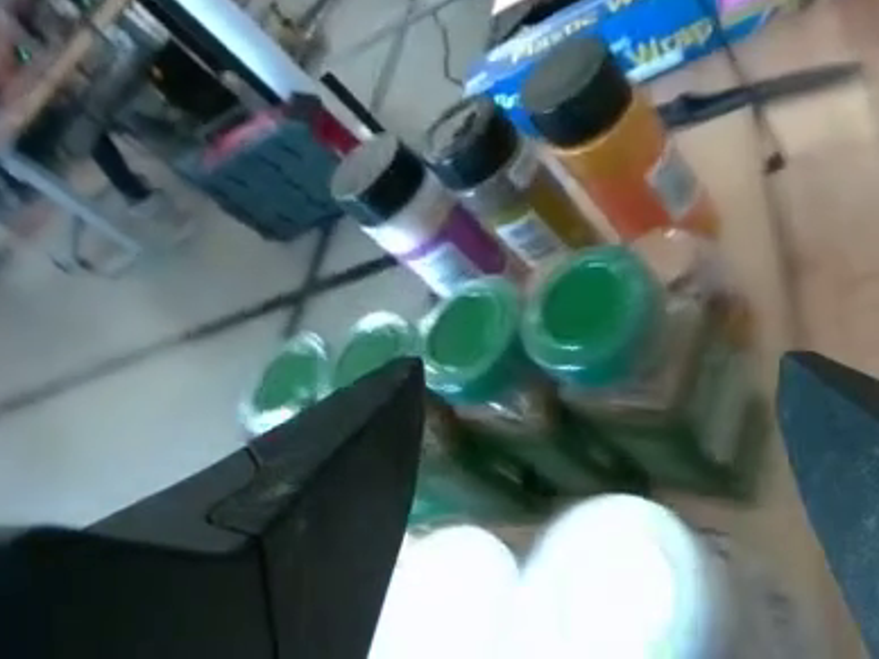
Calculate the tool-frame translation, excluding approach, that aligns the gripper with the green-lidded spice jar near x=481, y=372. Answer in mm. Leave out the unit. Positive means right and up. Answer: (-28, -55)
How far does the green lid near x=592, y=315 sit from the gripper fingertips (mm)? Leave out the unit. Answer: 105
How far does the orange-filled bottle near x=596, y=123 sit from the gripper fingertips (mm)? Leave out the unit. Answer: 204
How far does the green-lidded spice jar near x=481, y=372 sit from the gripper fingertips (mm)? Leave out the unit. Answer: 122
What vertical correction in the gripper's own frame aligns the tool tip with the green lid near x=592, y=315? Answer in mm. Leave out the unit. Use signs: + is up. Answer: -34
